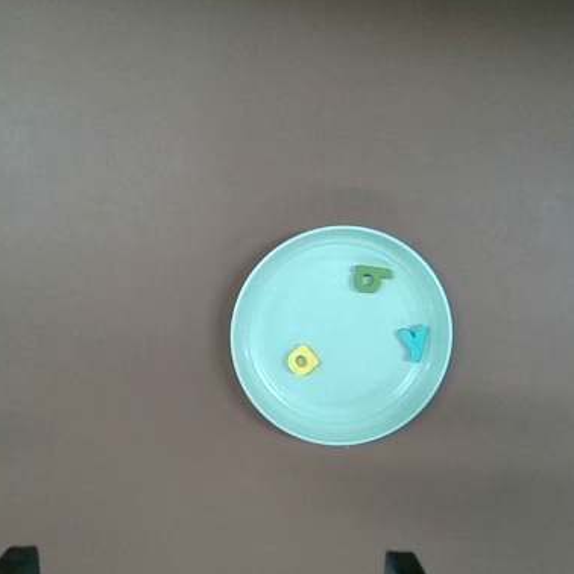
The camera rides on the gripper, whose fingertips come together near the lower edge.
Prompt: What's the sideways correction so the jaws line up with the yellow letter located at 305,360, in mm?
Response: 61 to the right

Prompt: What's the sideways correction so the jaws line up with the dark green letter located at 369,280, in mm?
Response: 117 to the right

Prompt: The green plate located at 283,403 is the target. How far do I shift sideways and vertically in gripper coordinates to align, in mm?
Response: 40 to the right / 35 down

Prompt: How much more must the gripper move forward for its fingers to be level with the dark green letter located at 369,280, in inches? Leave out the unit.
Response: 15.0

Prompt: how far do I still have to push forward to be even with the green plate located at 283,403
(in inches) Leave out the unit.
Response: 15.3

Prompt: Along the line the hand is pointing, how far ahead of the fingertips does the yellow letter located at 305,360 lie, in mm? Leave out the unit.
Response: 386

